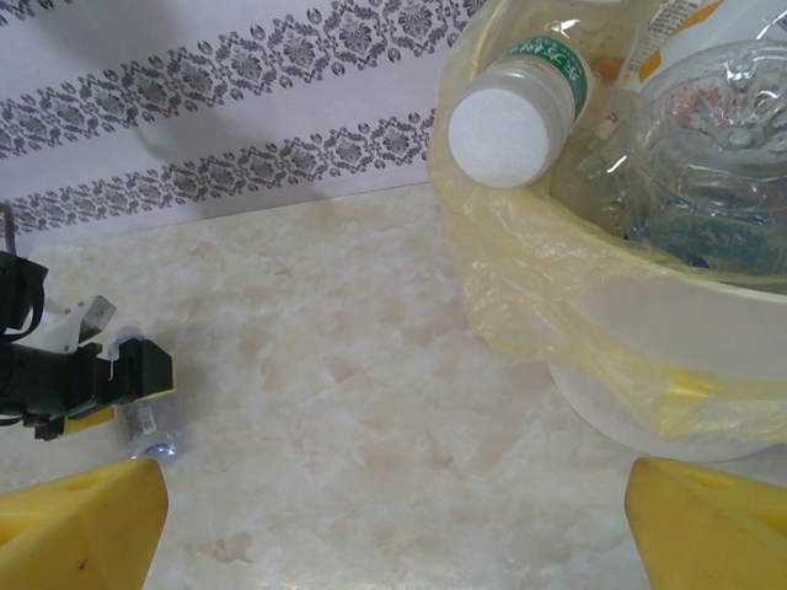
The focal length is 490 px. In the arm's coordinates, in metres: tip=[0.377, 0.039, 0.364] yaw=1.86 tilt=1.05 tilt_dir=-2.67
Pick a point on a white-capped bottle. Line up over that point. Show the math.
White-capped bottle: pixel (517, 105)
Where the gripper would land: (533, 575)
Offset right in the picture ≈ 0.038 m (as if seen from straight overhead; perspective puts the point's pixel left of the landing spot)
Offset up in the picture ≈ 0.117 m
Picture right, in the arm's axes = (cos(yaw), sin(yaw)) = (cos(1.86), sin(1.86)) = (-0.285, 0.958)
Picture up, in the arm's axes = (-sin(yaw), cos(yaw)) = (-0.958, -0.285)
Move = offset right × picture right + offset up × picture up = 0.038 × (-0.285, 0.958) + 0.117 × (-0.958, -0.285) = (-0.123, 0.003) m
New position = tip + move = (0.377, 0.039) + (-0.123, 0.003) = (0.254, 0.042) m
Distance to move = √((-0.123)² + 0.003²) = 0.123 m
Lined up already (within 0.02 m)? 0.123 ≥ 0.02, so no
